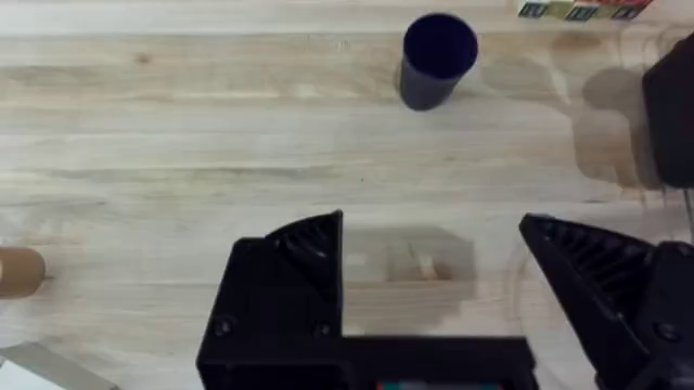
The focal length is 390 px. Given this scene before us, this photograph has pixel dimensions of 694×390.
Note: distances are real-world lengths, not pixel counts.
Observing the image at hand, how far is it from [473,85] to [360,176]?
0.619 ft

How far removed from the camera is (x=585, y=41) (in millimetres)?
518

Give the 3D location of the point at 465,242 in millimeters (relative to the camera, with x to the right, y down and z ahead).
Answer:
(144, 51, 467)

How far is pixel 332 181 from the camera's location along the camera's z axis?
483 millimetres

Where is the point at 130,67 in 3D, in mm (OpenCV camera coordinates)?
(-280, -172, 518)

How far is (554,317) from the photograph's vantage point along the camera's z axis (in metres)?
0.449

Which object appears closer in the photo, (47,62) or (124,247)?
(124,247)

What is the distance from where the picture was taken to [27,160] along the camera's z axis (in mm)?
491

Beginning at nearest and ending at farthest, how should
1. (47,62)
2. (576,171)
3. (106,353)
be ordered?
(106,353) → (576,171) → (47,62)

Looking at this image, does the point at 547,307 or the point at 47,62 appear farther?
the point at 47,62

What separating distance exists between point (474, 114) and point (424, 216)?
0.481ft

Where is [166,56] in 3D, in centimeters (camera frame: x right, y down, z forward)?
(-23.4, -18.8, 52.1)

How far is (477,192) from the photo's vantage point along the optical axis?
478 millimetres

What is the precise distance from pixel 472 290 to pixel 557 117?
0.245 meters

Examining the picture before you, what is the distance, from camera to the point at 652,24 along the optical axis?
1.706 ft

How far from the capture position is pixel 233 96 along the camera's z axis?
507mm

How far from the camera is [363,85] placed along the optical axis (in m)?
0.508

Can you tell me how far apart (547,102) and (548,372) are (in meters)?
0.323

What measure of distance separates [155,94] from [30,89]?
16.4 cm

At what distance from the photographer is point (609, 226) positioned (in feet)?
1.536

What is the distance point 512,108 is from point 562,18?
0.489 ft

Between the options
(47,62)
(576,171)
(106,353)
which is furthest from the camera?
(47,62)
